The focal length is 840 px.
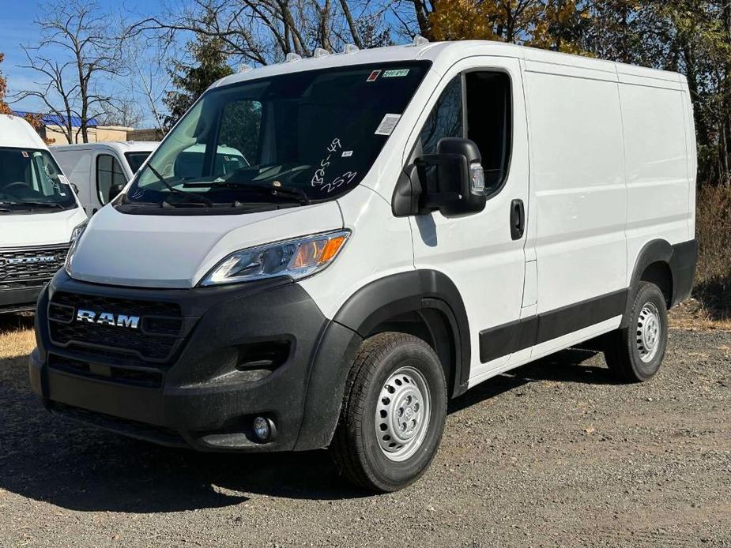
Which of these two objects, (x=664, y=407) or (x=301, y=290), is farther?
(x=664, y=407)

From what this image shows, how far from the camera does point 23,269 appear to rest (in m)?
8.60

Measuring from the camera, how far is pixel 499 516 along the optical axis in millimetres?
4059

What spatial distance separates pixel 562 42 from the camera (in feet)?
51.9

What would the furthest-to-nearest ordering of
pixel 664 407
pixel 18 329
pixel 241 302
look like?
1. pixel 18 329
2. pixel 664 407
3. pixel 241 302

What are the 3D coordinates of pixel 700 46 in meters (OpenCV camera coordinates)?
(6.07, -4.11, 15.25)

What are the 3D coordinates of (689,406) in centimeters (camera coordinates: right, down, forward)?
(230, 94, 598)

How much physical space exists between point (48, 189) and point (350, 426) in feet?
22.7

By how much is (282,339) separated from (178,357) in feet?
1.55

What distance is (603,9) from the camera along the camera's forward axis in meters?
16.3

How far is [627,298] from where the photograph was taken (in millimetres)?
6168

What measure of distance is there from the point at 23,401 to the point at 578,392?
13.7ft

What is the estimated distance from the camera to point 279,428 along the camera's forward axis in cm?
384

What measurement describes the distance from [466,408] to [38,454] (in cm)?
283

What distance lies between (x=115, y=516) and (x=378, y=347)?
60.8 inches

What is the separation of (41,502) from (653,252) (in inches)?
180

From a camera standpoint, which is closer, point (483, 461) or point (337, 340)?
point (337, 340)

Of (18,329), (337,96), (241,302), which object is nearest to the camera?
(241,302)

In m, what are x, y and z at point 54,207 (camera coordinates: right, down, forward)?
(-3.43, -0.74, 9.30)

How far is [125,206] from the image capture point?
4.74m

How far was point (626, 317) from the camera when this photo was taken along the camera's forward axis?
20.5 feet

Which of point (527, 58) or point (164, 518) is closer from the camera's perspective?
point (164, 518)

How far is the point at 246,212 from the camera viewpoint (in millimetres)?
4129
